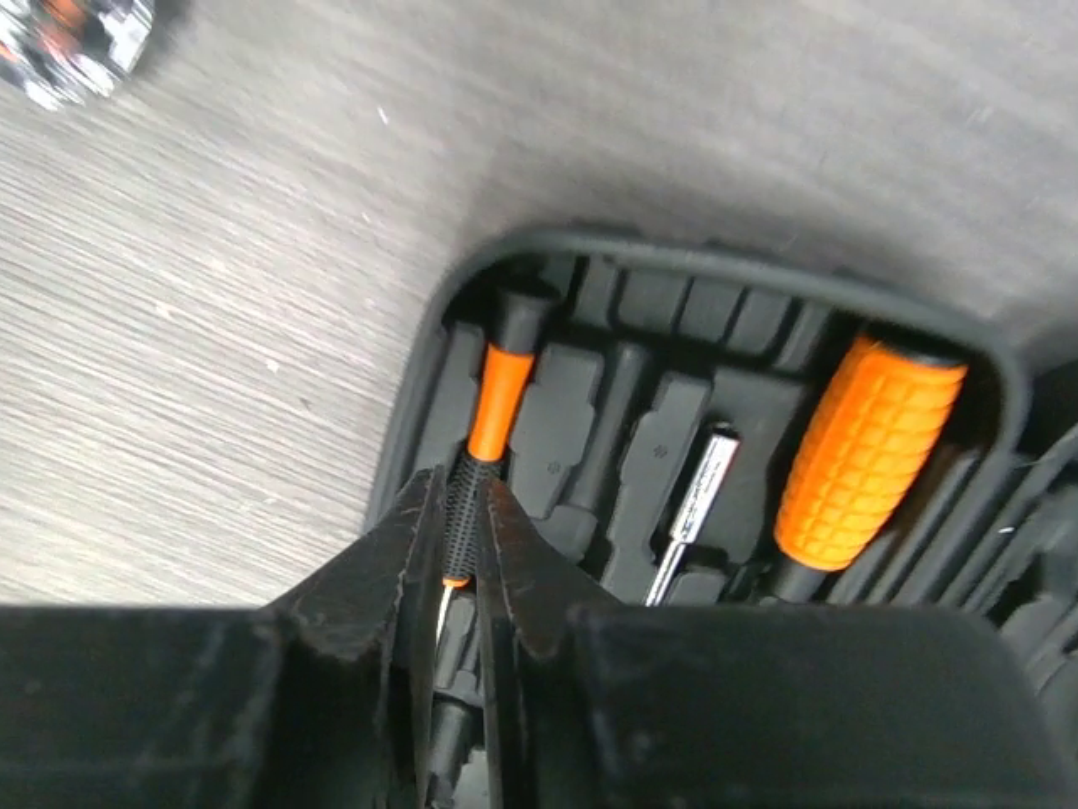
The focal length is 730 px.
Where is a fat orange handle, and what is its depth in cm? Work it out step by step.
Pixel: (876, 422)
Endpoints: (809, 428), (912, 479)
Span in the image = √((912 − 809)² + (479 − 428)²) = 115 px
True span ≈ 2.6 cm
Depth = focal length × true span / span in the image = 730 × 2.6 / 115 = 16.5 cm
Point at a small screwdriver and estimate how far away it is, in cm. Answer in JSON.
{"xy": [524, 295], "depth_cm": 17.0}
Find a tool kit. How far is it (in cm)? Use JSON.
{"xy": [768, 437], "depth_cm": 19.3}
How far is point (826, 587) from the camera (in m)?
0.206
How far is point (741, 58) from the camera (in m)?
0.167
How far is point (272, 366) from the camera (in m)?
0.216
